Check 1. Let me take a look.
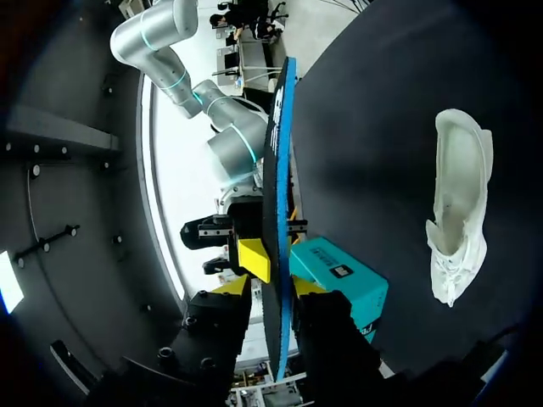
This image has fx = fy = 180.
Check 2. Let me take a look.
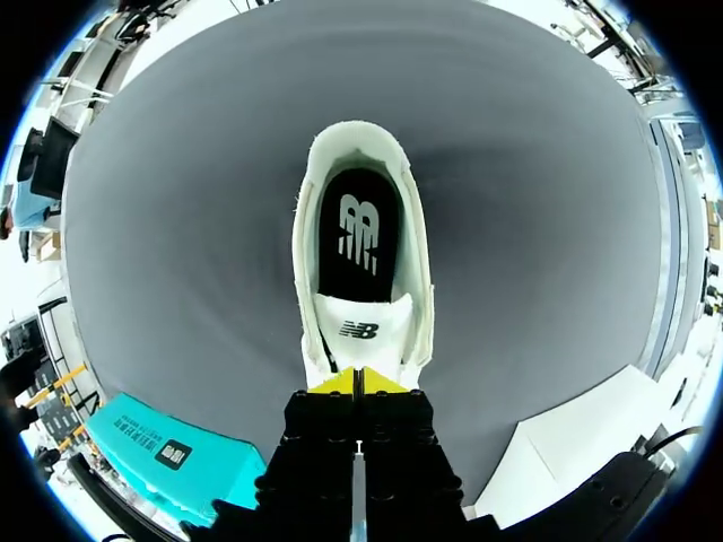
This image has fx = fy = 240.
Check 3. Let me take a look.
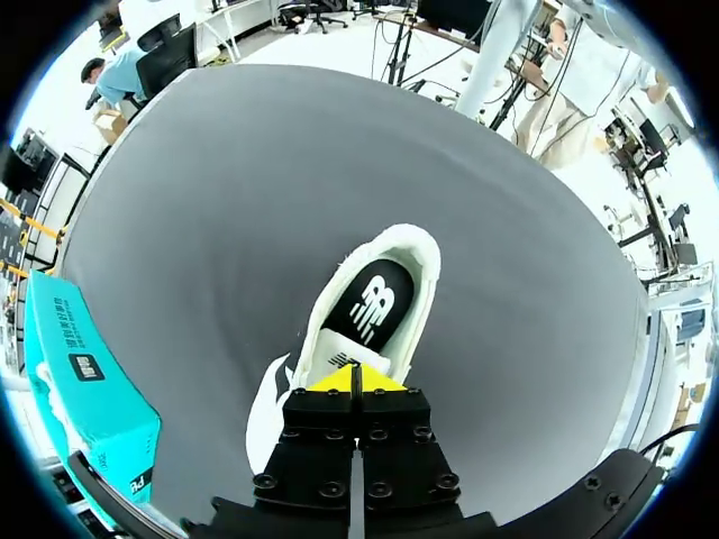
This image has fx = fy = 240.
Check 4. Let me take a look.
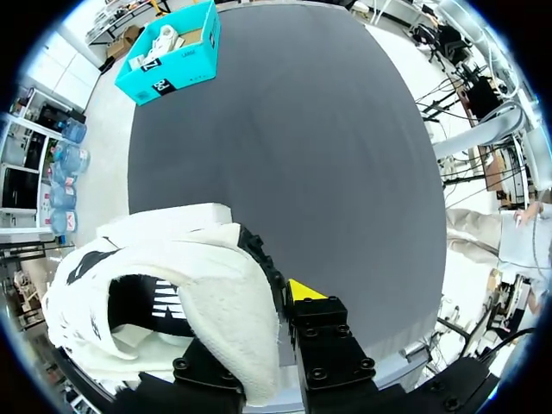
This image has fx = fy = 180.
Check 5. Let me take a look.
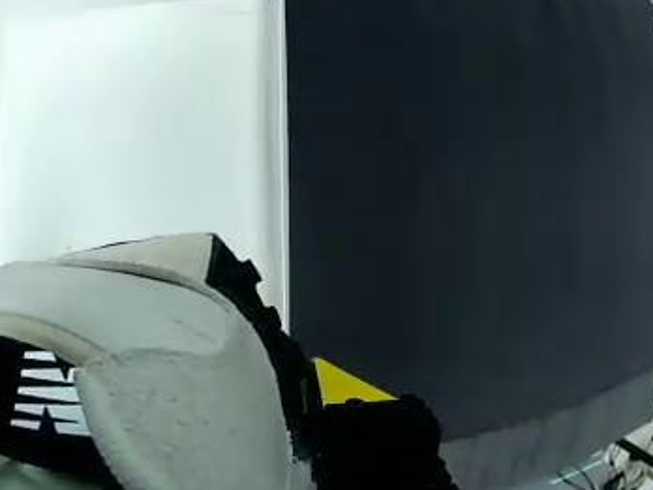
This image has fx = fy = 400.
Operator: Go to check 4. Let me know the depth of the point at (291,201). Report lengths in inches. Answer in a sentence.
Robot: Its depth is about 16.0 in.
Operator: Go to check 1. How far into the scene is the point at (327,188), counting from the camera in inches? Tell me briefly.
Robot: Around 24.6 in.
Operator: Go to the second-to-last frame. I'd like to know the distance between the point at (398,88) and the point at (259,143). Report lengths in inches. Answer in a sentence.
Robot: The distance is about 22.0 in.
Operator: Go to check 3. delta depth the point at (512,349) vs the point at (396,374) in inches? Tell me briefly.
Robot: Just about 3.8 in.
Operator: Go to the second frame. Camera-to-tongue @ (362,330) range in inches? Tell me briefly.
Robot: Somewhere near 5.0 in.
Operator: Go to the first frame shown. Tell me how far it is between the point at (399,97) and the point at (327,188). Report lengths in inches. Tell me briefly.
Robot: 16.6 in
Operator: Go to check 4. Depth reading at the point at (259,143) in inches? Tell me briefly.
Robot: About 16.1 in.
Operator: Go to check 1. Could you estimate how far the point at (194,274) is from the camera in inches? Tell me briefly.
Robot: 127.5 in, roughly.
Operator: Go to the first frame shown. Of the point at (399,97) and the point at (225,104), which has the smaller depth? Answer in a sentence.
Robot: Pretty sure it's the point at (399,97).
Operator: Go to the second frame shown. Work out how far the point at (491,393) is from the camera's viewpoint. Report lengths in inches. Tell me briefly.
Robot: Estimated at 9.4 in.
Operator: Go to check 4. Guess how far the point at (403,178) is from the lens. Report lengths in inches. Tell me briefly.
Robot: Close to 16.3 in.
